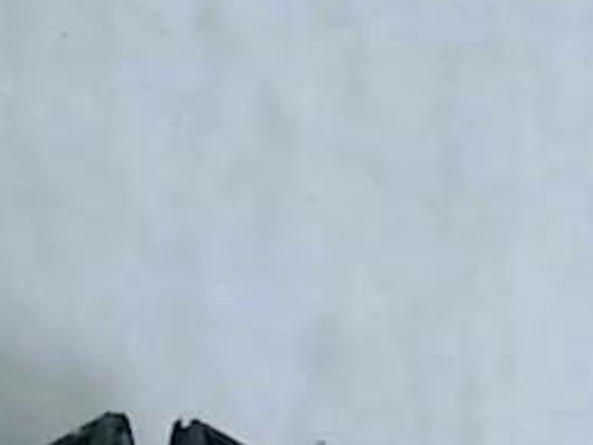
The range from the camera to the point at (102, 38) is 14.0 centimetres.
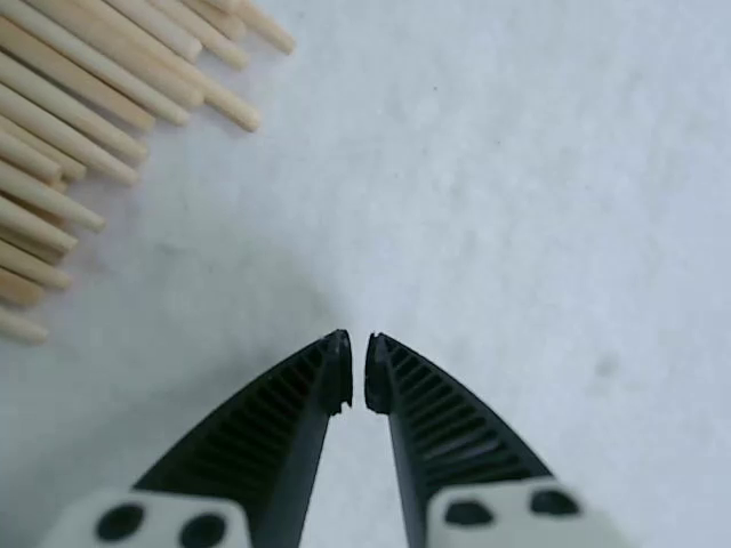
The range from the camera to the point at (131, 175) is 12.5 centimetres.
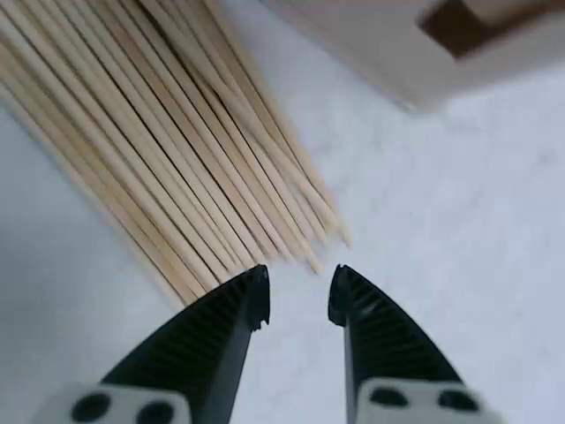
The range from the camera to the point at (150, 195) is 20.1 centimetres.
